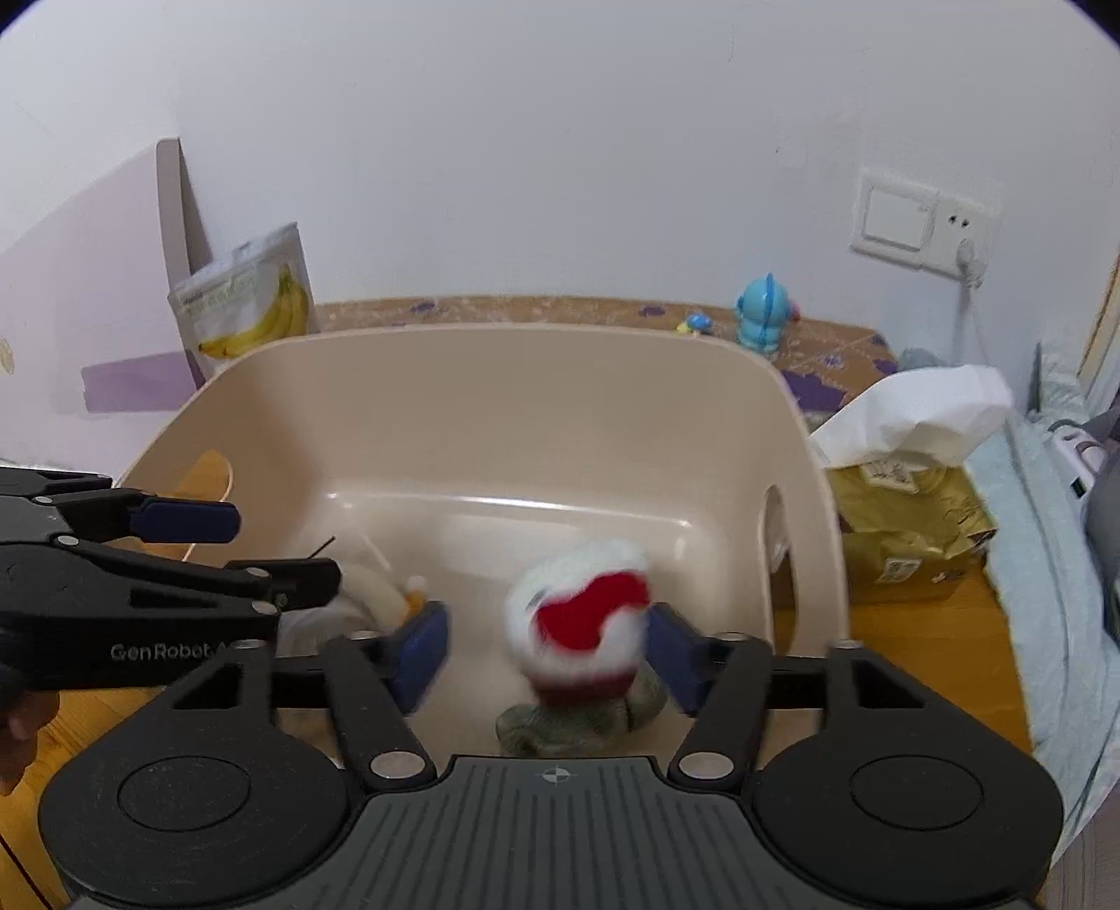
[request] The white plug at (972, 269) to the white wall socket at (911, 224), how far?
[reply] about 9.0 cm
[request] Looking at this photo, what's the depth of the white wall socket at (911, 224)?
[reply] about 37.8 cm
